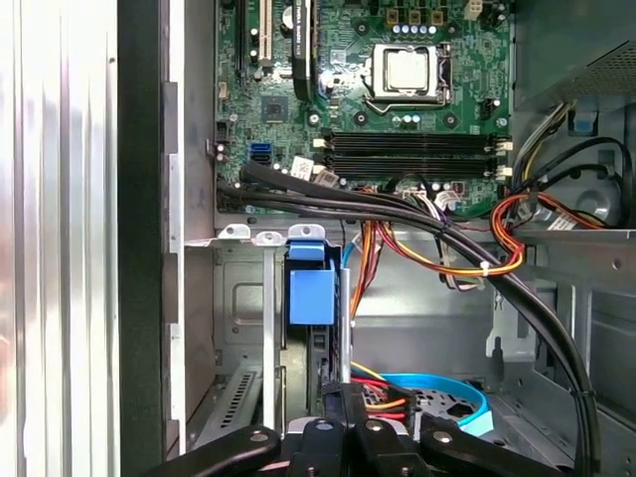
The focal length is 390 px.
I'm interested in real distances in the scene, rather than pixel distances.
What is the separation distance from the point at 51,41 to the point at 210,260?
0.791 feet

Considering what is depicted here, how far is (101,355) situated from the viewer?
0.349m

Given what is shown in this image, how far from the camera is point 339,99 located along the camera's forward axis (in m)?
0.329

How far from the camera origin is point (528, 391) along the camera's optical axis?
30.4 centimetres

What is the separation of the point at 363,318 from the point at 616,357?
0.615ft

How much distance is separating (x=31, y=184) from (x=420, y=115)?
1.138 ft

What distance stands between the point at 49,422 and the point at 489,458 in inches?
15.60

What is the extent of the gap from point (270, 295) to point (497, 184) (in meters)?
0.239

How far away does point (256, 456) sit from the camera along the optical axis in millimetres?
97

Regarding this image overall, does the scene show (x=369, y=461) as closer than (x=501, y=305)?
Yes

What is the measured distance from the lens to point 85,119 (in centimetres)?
34.6

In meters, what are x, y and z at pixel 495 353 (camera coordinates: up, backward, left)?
(-0.083, -0.294, -0.133)

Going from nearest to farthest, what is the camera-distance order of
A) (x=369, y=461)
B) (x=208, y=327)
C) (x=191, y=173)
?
(x=369, y=461) → (x=191, y=173) → (x=208, y=327)

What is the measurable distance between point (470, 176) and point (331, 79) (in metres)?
0.142

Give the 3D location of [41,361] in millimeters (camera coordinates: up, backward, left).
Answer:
(-106, -348, 249)

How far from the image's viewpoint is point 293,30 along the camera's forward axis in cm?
25.9

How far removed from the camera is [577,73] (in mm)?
262

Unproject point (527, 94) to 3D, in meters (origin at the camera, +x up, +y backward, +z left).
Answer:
(0.123, -0.323, -0.173)

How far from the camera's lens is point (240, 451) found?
9.6cm

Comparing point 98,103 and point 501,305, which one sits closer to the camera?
point 501,305

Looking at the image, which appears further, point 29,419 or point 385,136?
point 29,419

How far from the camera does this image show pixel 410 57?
0.325m

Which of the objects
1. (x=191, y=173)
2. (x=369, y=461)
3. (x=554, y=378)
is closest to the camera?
(x=369, y=461)
